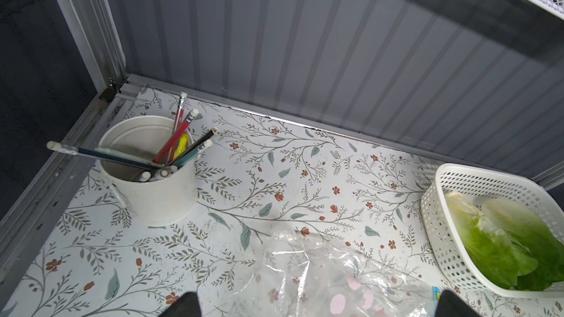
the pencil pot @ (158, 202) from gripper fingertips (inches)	10.9
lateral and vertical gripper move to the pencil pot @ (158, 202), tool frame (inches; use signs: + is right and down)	-7.6, 3.1
